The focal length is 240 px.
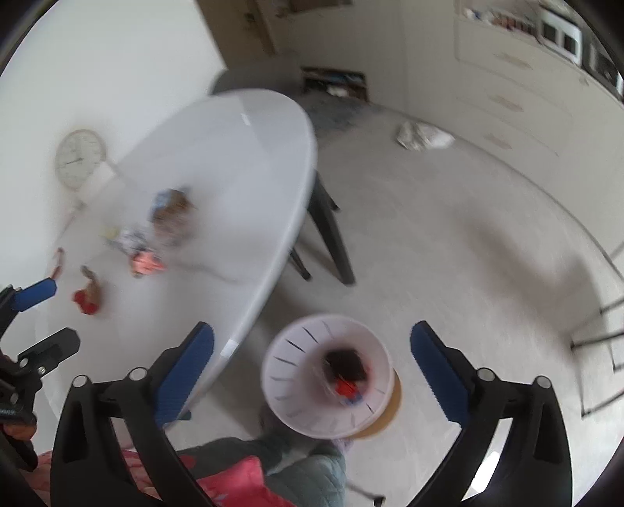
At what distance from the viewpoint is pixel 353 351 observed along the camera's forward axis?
570 mm

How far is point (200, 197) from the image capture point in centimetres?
39.8

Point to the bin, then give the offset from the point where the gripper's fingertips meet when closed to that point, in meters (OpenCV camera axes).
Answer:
(292, 374), offset (-0.047, 0.239, 0.391)

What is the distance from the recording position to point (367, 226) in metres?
1.164

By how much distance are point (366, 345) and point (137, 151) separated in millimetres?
1043

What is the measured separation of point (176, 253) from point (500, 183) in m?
1.646

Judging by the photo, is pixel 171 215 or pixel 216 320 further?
pixel 171 215

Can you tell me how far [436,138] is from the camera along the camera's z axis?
130.3cm

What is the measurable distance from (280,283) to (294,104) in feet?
2.596

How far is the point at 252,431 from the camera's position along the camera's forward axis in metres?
0.797

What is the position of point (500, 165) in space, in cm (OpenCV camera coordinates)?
(127.1, -62.0, 115.6)

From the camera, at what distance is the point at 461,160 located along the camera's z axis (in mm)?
1247

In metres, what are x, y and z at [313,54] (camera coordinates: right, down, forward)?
(0.017, -1.967, 1.708)

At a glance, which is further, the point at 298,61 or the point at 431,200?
the point at 431,200

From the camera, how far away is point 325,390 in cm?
56.2

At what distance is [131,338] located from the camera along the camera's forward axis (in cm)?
28.3

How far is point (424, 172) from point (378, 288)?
2.610 feet
